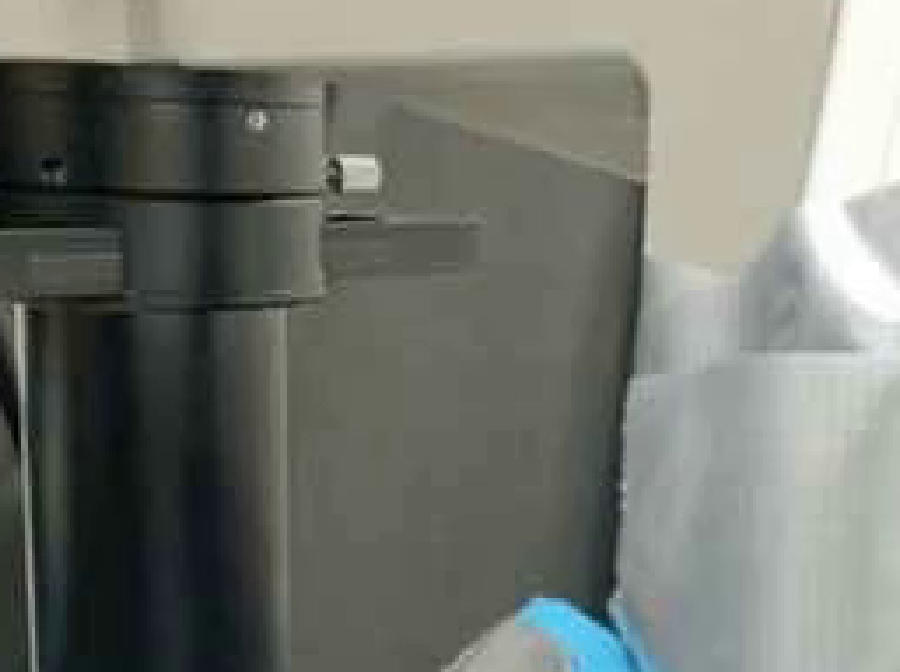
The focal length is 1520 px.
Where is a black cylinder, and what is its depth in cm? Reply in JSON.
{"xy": [155, 407], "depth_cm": 24.8}
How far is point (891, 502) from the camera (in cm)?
13.2
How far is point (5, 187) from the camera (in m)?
0.24
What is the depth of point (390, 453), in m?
0.98
